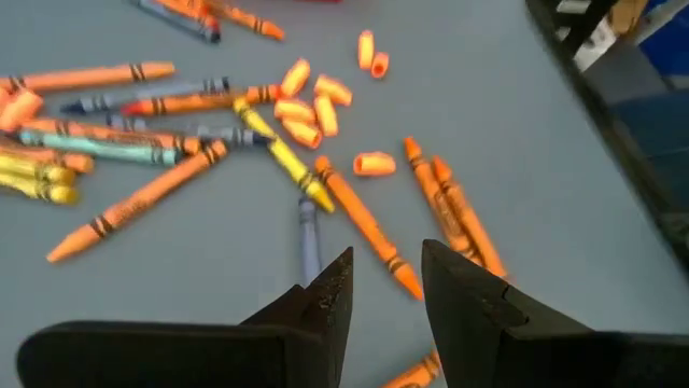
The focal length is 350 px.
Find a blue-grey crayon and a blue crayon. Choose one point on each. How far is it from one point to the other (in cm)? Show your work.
Blue-grey crayon: pixel (144, 154), depth ≈ 18.3 cm
Blue crayon: pixel (92, 104), depth ≈ 19.6 cm
Difference in the image plane ≈ 4.9 cm
Depth difference = 19.6 - 18.3 = 1.3 cm
Total distance = √(difference in the image plane² + depth difference²) = √(4.9² + 1.3²) = 5.1 cm
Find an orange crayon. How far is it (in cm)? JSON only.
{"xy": [127, 209], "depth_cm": 16.4}
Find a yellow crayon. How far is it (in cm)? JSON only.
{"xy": [309, 184], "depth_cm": 18.4}
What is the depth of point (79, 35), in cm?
23.0
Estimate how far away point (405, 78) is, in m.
0.25
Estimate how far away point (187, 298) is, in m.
0.15
